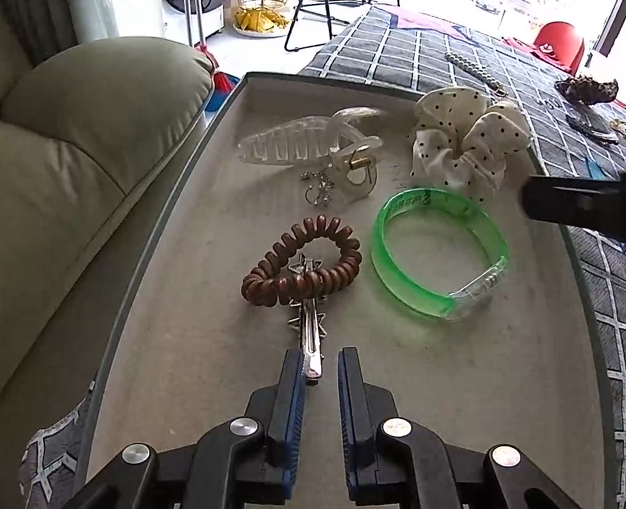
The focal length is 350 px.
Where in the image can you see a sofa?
[7, 220]

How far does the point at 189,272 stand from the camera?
0.533 ft

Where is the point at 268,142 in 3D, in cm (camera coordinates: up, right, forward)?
(6.8, -2.8, 20.6)

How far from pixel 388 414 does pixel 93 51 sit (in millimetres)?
633

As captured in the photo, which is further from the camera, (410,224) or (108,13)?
(108,13)

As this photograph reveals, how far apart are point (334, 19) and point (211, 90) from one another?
122.3 centimetres

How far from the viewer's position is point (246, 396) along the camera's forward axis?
13.2 cm

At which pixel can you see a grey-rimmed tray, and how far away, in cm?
(491, 391), 13.9 cm

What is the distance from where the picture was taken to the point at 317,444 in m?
0.12

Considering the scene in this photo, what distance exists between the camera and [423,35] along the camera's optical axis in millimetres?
419

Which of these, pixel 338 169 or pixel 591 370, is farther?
pixel 338 169

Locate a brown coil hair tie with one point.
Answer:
(274, 286)

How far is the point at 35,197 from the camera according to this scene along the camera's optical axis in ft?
1.00

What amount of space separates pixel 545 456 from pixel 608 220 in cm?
11.4

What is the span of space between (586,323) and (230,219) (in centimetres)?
19.4

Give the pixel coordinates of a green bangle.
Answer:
[394, 272]

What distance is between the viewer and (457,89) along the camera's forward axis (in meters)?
0.20

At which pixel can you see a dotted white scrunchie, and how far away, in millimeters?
(462, 136), 199 millimeters

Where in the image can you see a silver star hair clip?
(311, 330)

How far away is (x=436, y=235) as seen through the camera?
0.19 meters

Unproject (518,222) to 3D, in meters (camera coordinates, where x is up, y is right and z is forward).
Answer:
(0.022, 0.134, 0.202)

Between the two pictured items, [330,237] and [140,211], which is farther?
[140,211]

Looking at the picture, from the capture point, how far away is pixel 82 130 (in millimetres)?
350
